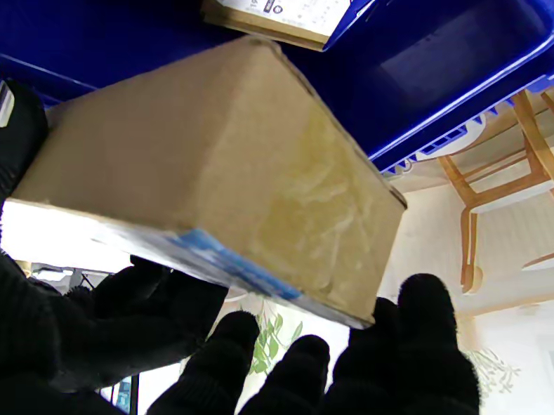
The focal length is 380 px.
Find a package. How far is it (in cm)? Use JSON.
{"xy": [201, 168], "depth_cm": 7.8}
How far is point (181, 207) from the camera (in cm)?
7.6
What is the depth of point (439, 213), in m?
0.689
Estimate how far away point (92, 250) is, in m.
0.803
